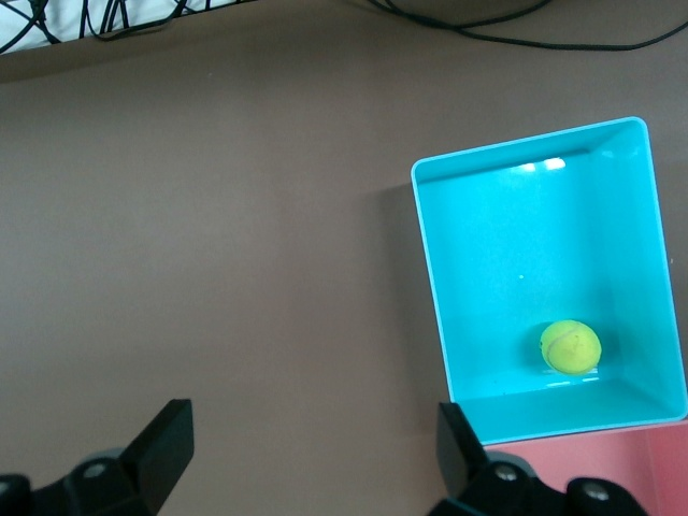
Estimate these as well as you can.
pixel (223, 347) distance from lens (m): 0.584
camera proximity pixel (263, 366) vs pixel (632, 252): pixel (632, 252)
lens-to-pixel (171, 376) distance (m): 0.595
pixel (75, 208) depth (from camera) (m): 0.594
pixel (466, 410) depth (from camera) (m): 0.527
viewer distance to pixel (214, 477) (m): 0.597
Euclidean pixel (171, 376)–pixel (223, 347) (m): 0.090
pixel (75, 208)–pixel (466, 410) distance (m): 0.608
